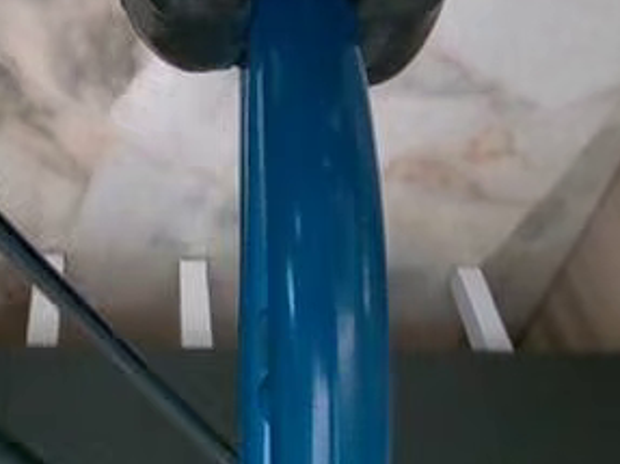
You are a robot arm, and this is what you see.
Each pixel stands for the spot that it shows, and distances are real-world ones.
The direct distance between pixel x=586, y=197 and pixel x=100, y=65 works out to 27.2 inches.
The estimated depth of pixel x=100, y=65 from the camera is 38.0 inches.
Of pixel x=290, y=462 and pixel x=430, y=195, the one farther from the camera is pixel x=430, y=195.
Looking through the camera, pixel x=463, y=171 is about 45.7 inches away.
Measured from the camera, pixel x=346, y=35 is 2.8 inches away.
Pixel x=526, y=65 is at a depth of 41.0 inches.
